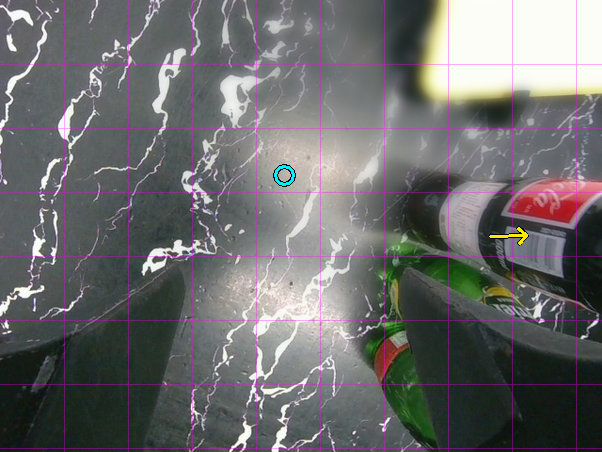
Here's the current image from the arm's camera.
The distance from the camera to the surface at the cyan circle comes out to 12 in.
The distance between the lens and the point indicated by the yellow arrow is 7 in.
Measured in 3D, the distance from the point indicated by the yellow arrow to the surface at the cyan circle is 7 in.
